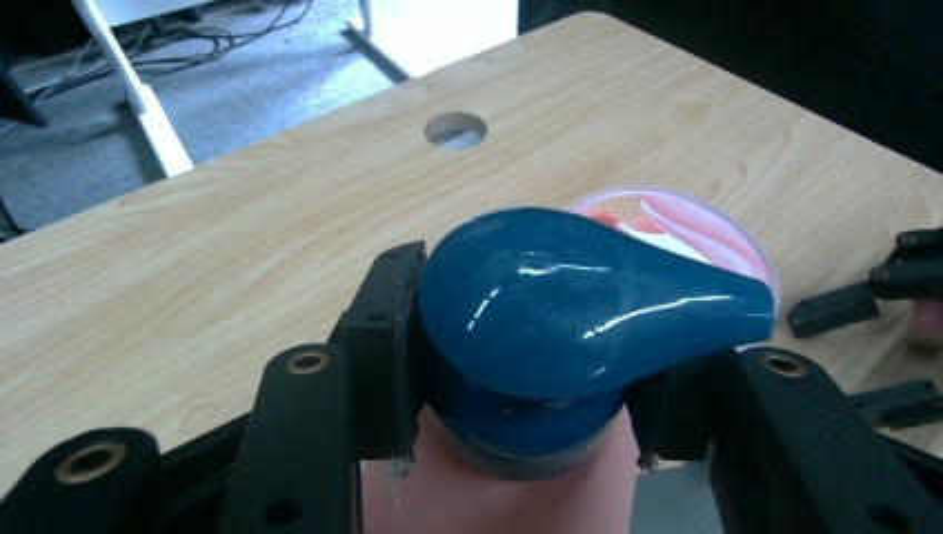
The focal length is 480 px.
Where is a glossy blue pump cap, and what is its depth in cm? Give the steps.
Location: (563, 308)
Opposite edges: (419, 302), (772, 302)
Size in the image = 772 - 419 = 353 px
Physical size ~ 5.5 cm
Distance from the camera = focal length * physical size / size in the image = 480 * 5.5 / 353 = 7.5 cm
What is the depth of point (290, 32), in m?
1.768
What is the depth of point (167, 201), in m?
0.333
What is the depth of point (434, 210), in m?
0.328
